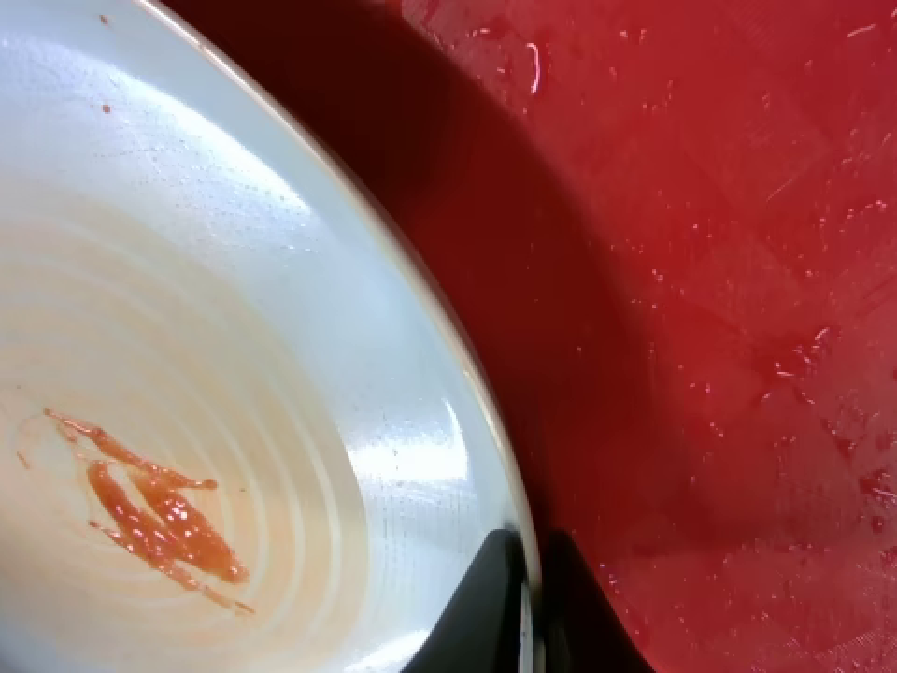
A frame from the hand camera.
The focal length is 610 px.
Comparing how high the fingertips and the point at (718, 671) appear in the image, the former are higher.
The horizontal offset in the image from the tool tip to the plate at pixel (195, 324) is 5.2 cm left.
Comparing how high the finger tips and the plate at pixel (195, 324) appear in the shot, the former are lower.
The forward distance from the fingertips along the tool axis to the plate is 1.4 cm.
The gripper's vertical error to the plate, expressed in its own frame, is 3.3 cm up.
